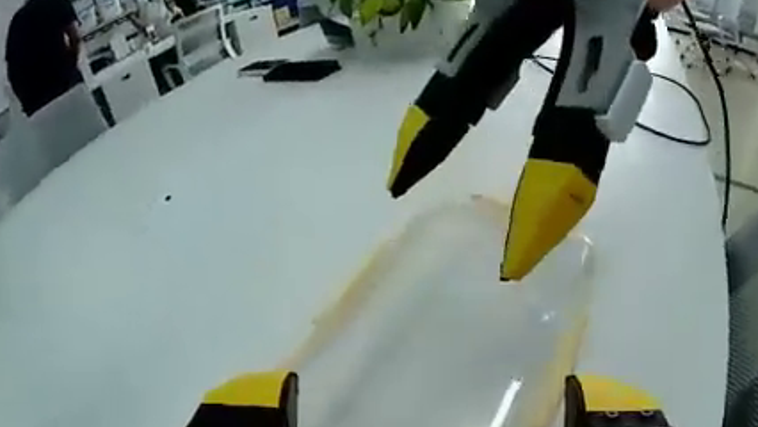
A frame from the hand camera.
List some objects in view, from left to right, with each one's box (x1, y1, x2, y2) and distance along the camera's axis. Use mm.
- white cabinet: [100, 52, 158, 125]; 1966 mm
- white office chair: [169, 5, 235, 82]; 2413 mm
- black smartphone: [263, 59, 342, 82]; 689 mm

